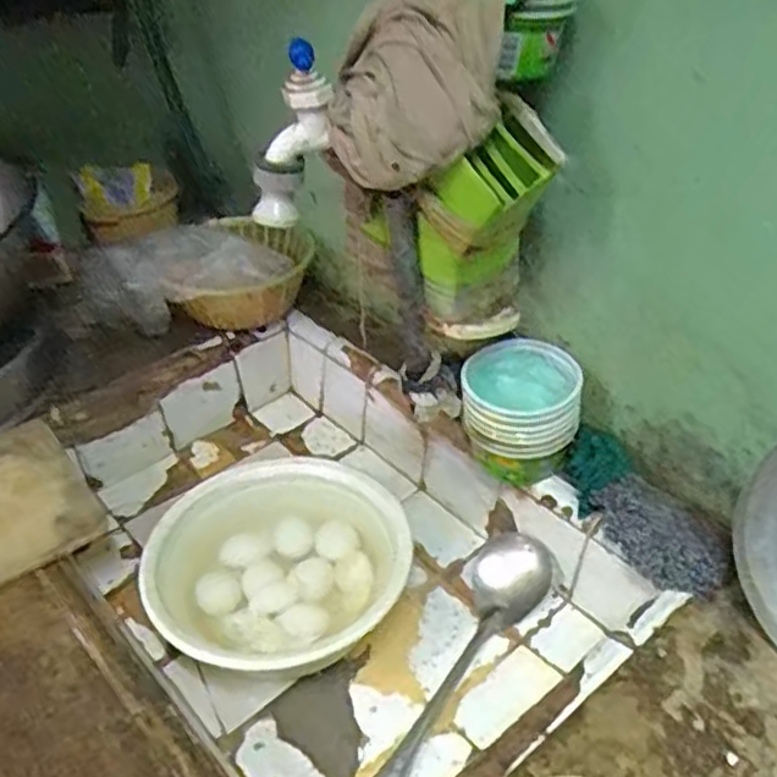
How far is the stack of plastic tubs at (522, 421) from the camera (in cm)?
79.9
